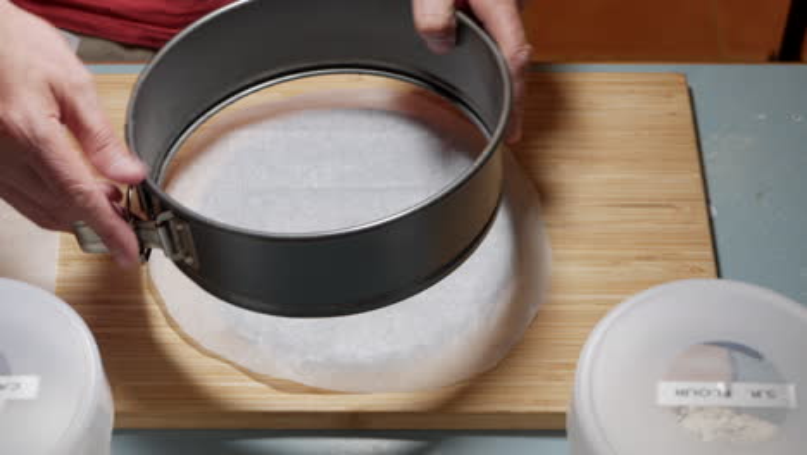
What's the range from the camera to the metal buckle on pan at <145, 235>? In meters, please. 0.925 m
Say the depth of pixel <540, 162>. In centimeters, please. 110.0 cm
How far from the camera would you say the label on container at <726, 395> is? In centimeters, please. 91.0 cm
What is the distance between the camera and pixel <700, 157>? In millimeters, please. 1105 mm
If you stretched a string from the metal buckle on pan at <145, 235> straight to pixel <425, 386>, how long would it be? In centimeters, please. 20.3 cm
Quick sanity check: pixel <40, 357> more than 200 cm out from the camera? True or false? false
